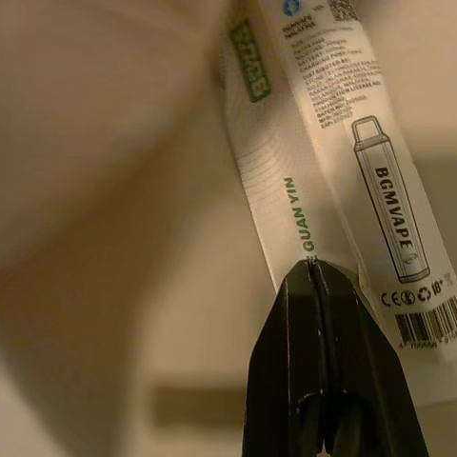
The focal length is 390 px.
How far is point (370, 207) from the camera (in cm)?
10.0
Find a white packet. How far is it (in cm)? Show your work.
Location: (333, 188)
Endpoints: (258, 233), (417, 174)
Apparent size = √((417 - 258)² + (233 - 174)²) = 170 px
True size ≈ 4.6 cm
Distance from the camera = focal length · true size / apparent size = 390 · 4.6 / 170 = 10.6 cm
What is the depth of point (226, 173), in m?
0.12
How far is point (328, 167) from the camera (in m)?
0.10
